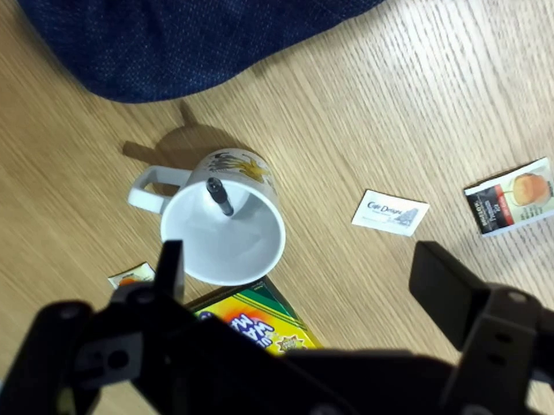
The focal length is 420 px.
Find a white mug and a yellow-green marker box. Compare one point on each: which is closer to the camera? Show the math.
White mug: pixel (221, 242), depth ≈ 37.7 cm
Yellow-green marker box: pixel (259, 320), depth ≈ 45.9 cm
Compare the depths: 37.7 < 45.9
Closer to the camera: white mug
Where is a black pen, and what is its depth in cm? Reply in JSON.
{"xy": [219, 195], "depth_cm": 30.6}
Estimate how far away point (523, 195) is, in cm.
36.0
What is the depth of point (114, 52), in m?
0.292
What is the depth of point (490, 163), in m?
0.356
